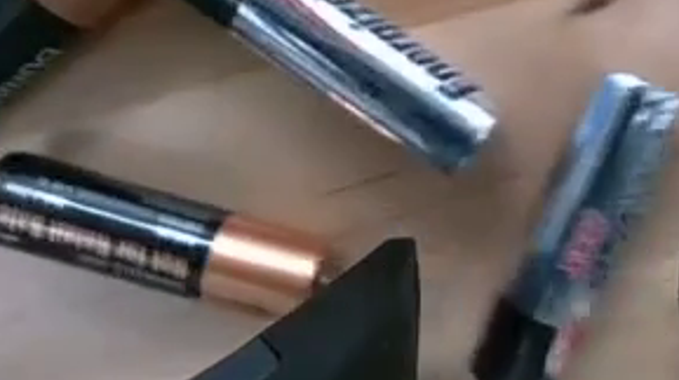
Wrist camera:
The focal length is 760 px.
Give me the range from the camera to the small silvery cylindrical battery at pixel (576, 233). In cm, please. Format: JSON
=> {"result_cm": 11.2}
Say the depth of the stubby copper-and-black battery at pixel (3, 15). In cm, please. Format: JSON
=> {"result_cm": 11.5}
Find the distance between the stubby copper-and-black battery at pixel (3, 15) and the spot at (240, 69). In cm, please. Format: JSON
=> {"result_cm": 3.3}
The spot at (19, 52) is less than 19 cm from camera, true? Format: JSON
=> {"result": true}
